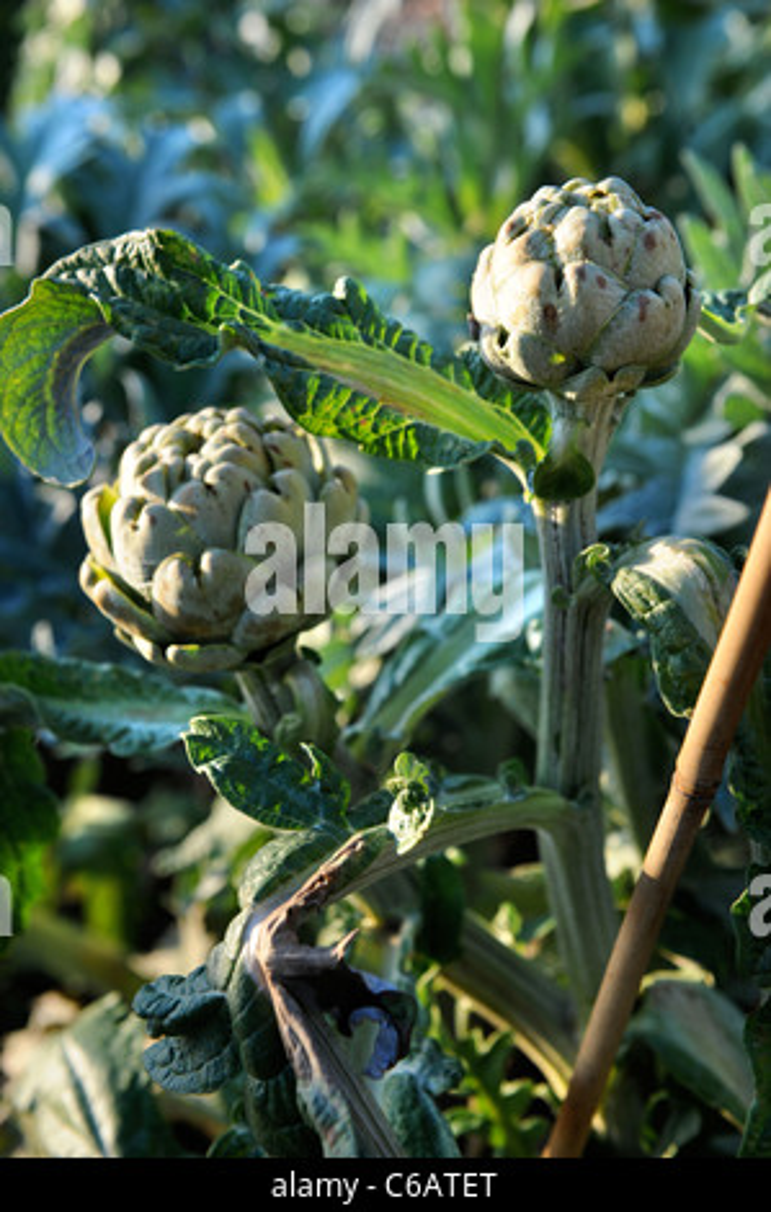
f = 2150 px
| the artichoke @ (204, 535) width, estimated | 87 millimetres |
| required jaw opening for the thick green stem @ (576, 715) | 20 millimetres |
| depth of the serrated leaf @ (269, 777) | 662 millimetres |
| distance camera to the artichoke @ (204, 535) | 694 millimetres |
